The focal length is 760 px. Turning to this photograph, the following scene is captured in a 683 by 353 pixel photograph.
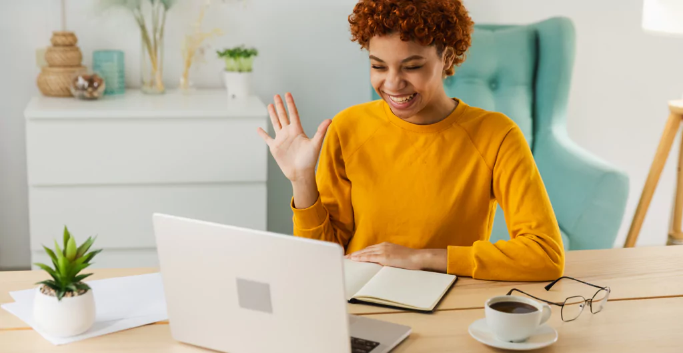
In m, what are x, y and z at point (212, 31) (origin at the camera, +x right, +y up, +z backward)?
(-0.51, 0.58, -3.03)

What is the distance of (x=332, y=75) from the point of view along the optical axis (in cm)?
317

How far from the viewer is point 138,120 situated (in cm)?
261

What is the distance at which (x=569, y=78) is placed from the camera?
9.16 feet

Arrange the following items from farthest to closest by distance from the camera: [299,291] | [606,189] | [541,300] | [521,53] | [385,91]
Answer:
[521,53] > [606,189] > [385,91] > [541,300] > [299,291]

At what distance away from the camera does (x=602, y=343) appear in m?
1.12

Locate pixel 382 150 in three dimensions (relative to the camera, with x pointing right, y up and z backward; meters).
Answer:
(0.09, 0.06, -1.63)

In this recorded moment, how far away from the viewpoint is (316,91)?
3.18m

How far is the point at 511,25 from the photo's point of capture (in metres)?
2.87

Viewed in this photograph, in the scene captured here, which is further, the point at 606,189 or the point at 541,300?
the point at 606,189

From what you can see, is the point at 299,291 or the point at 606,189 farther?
the point at 606,189

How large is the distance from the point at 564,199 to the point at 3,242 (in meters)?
2.21

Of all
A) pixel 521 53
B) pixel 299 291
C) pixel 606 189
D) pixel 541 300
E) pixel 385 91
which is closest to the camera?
pixel 299 291

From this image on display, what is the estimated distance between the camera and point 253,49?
297 centimetres

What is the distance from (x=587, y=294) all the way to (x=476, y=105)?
1532mm

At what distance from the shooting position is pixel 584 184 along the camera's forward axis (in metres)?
2.46

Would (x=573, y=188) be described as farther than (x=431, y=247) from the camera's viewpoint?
Yes

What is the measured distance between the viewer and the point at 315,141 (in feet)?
4.80

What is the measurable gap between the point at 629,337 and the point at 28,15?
2.59 meters

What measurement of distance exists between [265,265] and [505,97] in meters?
2.01

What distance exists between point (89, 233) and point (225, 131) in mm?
605

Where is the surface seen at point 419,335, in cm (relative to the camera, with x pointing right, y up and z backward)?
(12, -24, -114)

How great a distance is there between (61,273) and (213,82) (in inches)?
82.2
